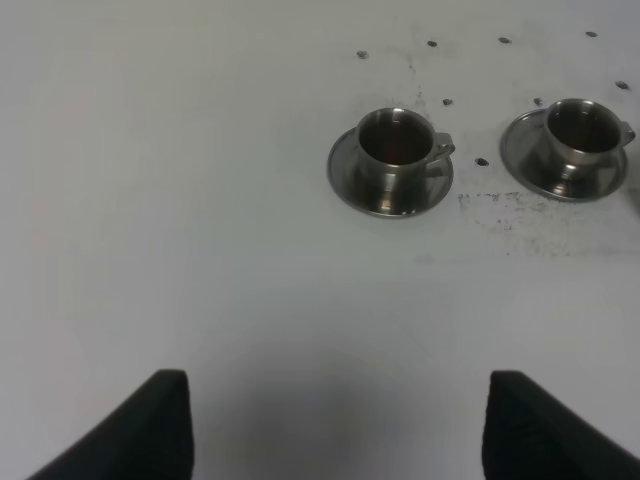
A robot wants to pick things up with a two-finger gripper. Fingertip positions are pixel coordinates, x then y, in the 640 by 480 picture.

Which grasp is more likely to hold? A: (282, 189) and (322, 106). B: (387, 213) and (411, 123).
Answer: B

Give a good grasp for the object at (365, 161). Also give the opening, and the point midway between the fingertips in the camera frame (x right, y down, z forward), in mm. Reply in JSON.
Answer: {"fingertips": [[328, 157], [446, 192]], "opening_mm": 88, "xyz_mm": [44, -49, 432]}

